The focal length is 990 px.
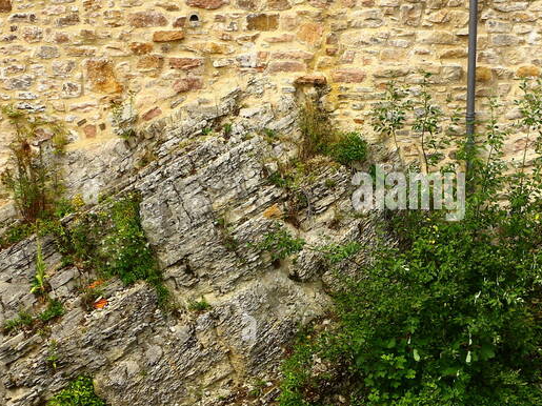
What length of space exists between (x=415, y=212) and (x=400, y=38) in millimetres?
1553

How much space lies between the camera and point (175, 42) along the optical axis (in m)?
8.84

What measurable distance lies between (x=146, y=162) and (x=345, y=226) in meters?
1.81

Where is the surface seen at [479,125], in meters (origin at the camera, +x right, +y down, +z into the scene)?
(1.87, -0.70, 8.76)

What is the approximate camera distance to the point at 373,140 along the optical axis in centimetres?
885

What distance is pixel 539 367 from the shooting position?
8115mm

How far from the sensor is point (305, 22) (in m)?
8.77

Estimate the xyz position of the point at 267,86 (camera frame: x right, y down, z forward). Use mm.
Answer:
(-15, -1021, 8838)

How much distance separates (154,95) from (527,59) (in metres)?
3.34

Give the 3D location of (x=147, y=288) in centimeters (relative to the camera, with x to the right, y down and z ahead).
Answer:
(-103, 74, 863)

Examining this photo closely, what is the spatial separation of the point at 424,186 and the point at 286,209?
1.24 m

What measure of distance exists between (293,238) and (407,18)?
2.19 meters

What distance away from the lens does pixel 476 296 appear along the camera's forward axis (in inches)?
305

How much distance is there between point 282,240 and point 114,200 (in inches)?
58.9

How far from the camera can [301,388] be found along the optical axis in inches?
327

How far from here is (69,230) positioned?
8.83 meters

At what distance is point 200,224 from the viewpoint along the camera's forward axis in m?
8.65

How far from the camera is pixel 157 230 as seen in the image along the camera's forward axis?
28.5 ft
